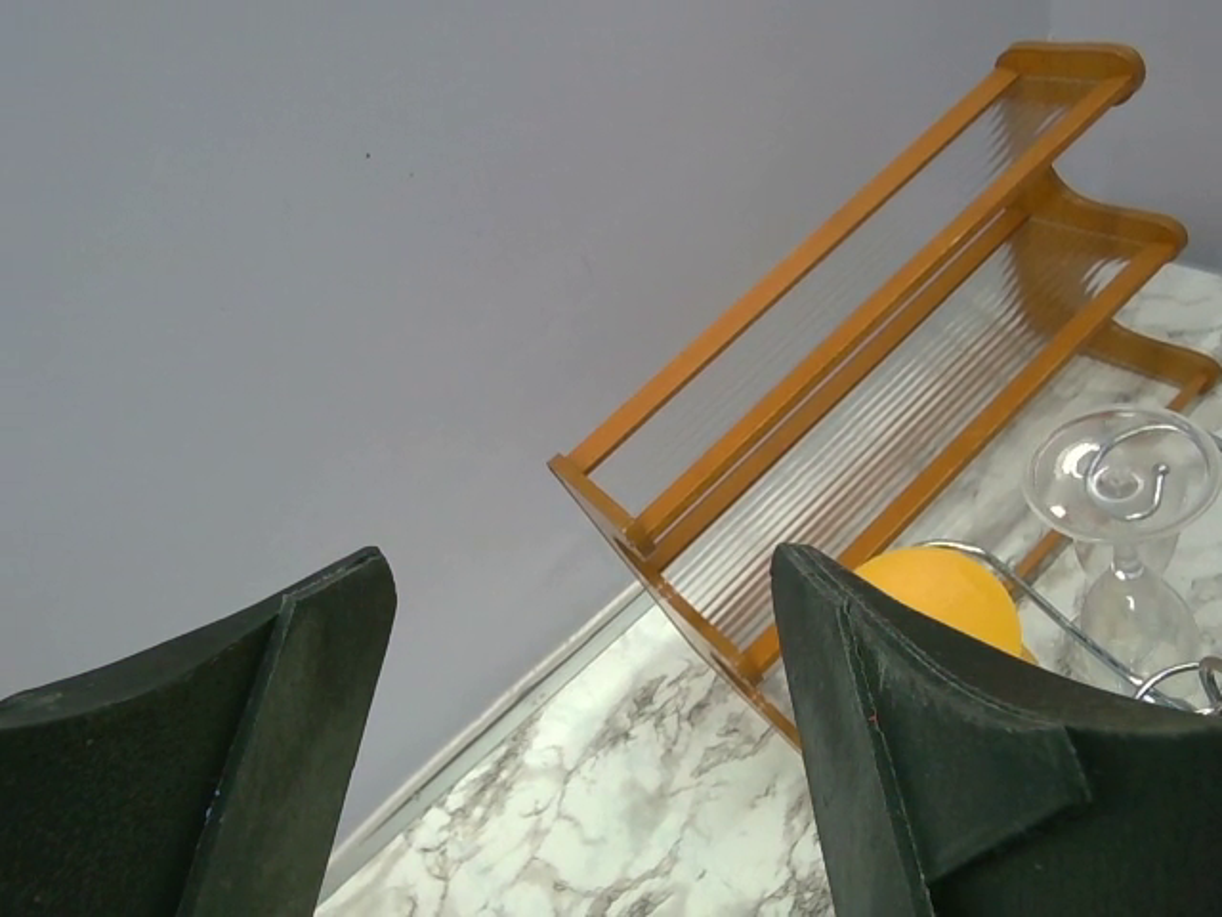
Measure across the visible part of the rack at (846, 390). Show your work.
Real span ≈ 49.4 cm
Opposite edges: (659, 603), (1121, 208)
Span in the image = sqrt((1121 - 659)^2 + (603 - 208)^2) = 608 px
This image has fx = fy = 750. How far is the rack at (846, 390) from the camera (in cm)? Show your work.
Distance from the camera = focal length * real span / span in the image = 750 * 49.4 / 608 = 60.9 cm
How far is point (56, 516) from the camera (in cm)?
48.2
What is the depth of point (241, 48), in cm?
42.0
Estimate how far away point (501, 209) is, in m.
0.54
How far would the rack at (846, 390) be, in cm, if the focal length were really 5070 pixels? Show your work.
Distance from the camera = focal length * real span / span in the image = 5070 * 49.4 / 608 = 411.9 cm
